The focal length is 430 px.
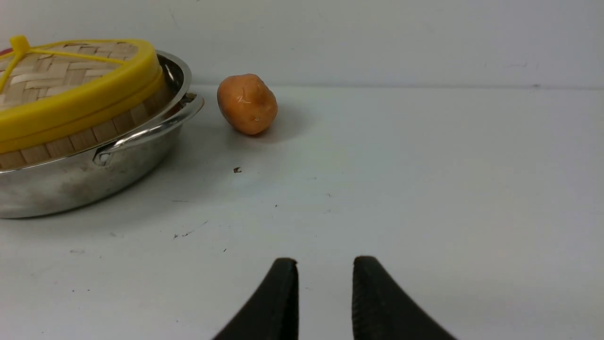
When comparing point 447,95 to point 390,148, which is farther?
point 447,95

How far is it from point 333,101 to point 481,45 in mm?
189

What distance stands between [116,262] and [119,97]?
0.14 m

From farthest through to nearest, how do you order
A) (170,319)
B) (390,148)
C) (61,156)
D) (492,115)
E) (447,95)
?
(447,95), (492,115), (390,148), (61,156), (170,319)

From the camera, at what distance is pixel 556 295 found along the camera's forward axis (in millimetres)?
290

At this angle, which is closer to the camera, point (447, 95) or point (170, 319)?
point (170, 319)

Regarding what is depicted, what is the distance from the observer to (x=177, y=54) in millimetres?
591

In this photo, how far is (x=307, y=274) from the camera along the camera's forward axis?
317 millimetres

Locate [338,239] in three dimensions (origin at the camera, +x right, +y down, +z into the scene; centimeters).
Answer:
(2.2, 4.9, 34.4)

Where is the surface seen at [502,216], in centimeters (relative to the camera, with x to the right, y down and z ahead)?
(15.8, 3.2, 35.5)

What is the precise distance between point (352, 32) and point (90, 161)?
0.34 meters

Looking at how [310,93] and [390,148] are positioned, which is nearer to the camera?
[390,148]

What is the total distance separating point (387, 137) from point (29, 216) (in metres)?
0.35

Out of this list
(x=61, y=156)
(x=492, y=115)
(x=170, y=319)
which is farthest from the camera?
(x=492, y=115)

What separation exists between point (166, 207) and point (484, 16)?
40.9 centimetres

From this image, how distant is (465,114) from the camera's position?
0.49 metres

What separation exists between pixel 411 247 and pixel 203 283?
15.9 cm

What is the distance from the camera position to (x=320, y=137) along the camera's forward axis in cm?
47.3

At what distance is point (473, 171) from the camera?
16.01 inches

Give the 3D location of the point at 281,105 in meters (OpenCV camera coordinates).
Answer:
(-0.038, -0.092, 0.542)

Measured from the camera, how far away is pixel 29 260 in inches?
13.55

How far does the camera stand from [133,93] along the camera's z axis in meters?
0.37

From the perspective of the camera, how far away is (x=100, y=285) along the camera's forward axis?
1.048 ft
